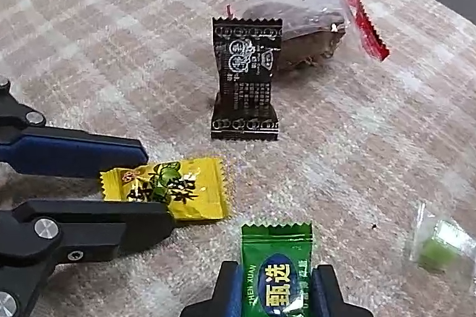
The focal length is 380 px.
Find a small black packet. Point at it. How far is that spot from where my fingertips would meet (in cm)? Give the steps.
Where the fingertips would meet: pixel (275, 283), depth: about 12.9 cm
Small black packet: pixel (247, 46), depth: about 14.6 cm
Ahead = object depth - fingertip depth = 14.6 - 12.9 = 1.7 cm
Right of the fingertips: about -1.1 cm
Down from the fingertips: about -9.0 cm
Total distance = sqrt(ahead^2 + right^2 + down^2) = sqrt(1.7^2 + (-1.1)^2 + (-9.0)^2) = 9.2 cm
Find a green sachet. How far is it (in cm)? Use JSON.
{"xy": [275, 252], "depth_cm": 12.7}
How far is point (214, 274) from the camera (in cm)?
12.9
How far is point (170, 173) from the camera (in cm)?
13.7
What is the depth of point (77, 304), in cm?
11.7
